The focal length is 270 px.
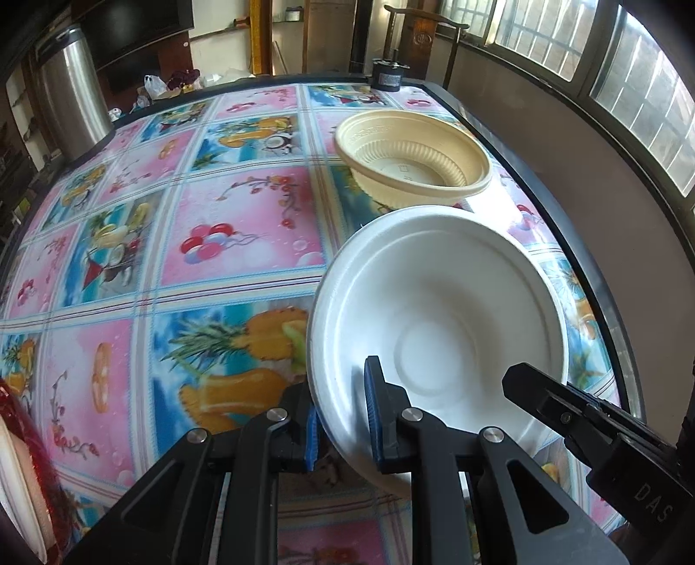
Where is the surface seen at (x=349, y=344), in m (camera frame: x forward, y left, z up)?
(0.113, -0.002, -0.021)

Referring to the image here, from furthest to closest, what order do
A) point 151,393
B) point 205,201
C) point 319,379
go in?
point 205,201 > point 151,393 > point 319,379

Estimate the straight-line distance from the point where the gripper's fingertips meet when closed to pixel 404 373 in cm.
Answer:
3.1

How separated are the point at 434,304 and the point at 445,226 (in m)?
0.04

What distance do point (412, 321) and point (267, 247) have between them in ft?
0.38

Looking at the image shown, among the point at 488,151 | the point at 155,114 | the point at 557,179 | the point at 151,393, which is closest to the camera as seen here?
the point at 151,393

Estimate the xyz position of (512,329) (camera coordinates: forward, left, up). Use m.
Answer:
(0.129, -0.094, -0.019)

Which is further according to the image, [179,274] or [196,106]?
[196,106]

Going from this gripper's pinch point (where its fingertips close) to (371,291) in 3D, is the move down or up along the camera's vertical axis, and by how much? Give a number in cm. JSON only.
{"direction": "up", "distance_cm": 3.6}

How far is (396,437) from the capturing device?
0.07 metres

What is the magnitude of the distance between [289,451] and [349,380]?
0.04 meters

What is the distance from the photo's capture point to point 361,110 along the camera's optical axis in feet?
1.06

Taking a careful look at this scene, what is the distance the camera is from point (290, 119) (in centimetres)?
29.6

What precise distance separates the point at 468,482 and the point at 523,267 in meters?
0.11

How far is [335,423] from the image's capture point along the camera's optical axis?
0.08 meters

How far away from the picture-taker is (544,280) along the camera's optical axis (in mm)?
114

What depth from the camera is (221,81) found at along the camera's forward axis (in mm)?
1321

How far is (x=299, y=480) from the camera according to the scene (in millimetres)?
120

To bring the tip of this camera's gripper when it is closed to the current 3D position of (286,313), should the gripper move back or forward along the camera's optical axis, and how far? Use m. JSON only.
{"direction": "forward", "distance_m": 0.035}

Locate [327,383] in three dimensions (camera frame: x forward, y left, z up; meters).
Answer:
(0.087, 0.006, -0.030)

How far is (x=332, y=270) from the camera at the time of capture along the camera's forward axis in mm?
105

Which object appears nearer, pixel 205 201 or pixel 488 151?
pixel 205 201

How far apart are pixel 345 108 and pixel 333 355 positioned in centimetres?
37.2

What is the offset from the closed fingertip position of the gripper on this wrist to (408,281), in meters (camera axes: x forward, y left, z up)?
(0.007, -0.034, 0.042)

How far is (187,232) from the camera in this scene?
7.48 inches

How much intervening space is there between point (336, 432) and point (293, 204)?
183 millimetres

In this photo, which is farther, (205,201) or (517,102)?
(517,102)
